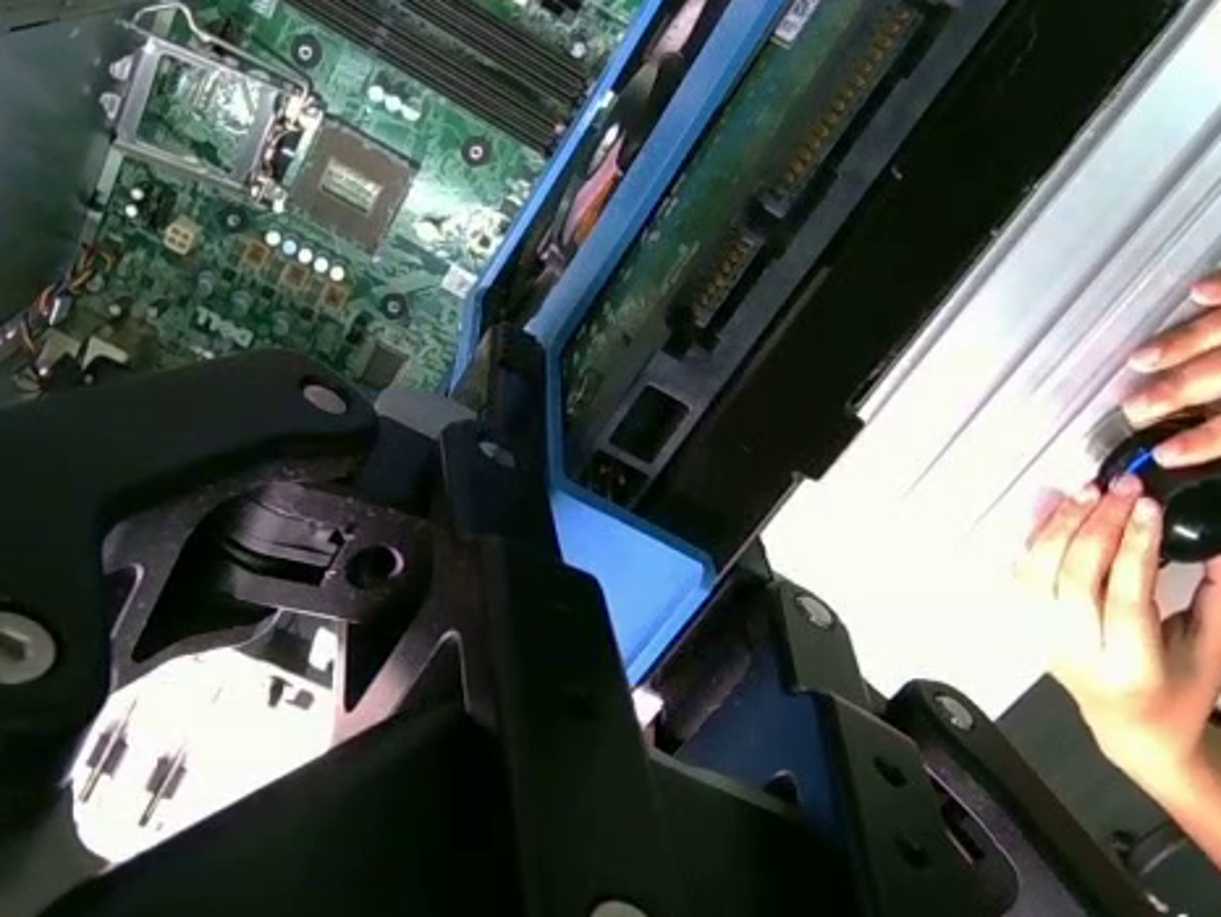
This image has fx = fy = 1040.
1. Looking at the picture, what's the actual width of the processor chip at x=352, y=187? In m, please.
0.042m.
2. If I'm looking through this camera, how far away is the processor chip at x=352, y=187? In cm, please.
42.3cm.
